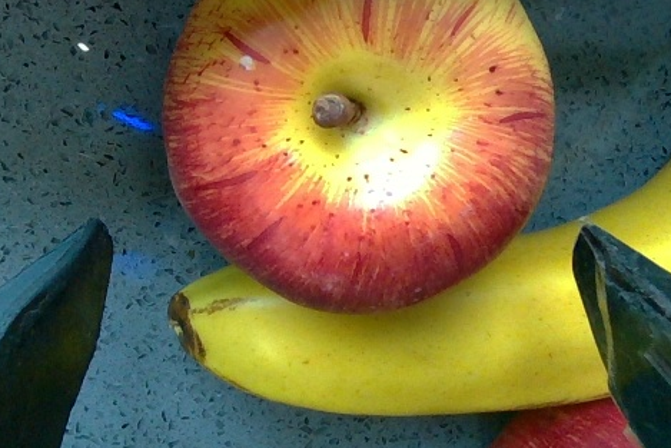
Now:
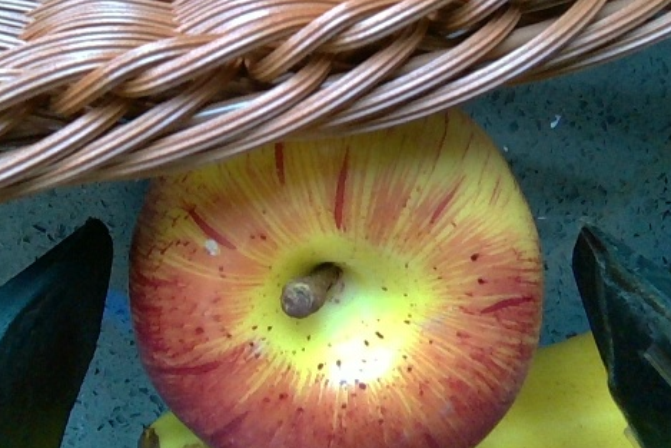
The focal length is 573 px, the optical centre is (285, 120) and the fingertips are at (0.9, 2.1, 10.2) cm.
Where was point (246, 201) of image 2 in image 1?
[279, 18]
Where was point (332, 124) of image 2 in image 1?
out of view
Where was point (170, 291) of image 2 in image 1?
[208, 108]
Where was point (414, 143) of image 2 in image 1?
out of view
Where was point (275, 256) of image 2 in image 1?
[306, 72]
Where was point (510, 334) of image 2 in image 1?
[525, 145]
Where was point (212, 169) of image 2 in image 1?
out of view
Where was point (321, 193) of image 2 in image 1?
[349, 8]
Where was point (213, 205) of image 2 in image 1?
[248, 24]
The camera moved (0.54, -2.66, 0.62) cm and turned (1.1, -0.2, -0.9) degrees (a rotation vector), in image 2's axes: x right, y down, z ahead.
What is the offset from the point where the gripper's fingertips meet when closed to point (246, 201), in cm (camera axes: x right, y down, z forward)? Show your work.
In image 1: (279, 18)
Lens distortion: small
With the camera's turn undone = (279, 18) rotated by (-1.1, 0.2, 0.9) degrees = (283, 29)
Disparity in y = 29 − 201 = -172 px
Pixels from centre = 29 − 120 = -91 px
Depth = (focal length × move down − pixels from centre × move ahead) / disparity = (573 × (-2.66) − (-91) × 0.62) / (-172) = (-1524.18 − (-56.42)) / (-172) = -1467.76 / (-172) = 8.5 cm
Right of the camera = (x − centre x) × depth / focal length = (246 − 285) × 8.5 / 573 = -0.6 cm
Down from the camera = (y − centre y) × depth / focal length = (201 − 120) × 8.5 / 573 = 1.2 cm
From the fingertips = (right, down, depth) − fingertips = (-0.6, 1.2, 8.5) − (0.9, 2.1, 10.2) = (-1.5, -0.9, -1.7) cm
Between the fingers? maybe
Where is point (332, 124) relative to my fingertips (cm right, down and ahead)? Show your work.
In image 1: out of view, so can't triangulate
Depth by eye ≈ 7.1 cm
Right of the camera = (x − centre x) × depth / focal length = (332 − 285) × 7.1 / 573 = 0.6 cm
Down from the camera = (y − centre y) × depth / focal length = (124 − 120) × 7.1 / 573 = 0.0 cm
From the fingertips = (right, down, depth) − fingertips = (0.6, 0.0, 7.1) − (0.9, 2.1, 10.2) = (-0.3, -2.1, -3.1) cm
Between the fingers? no
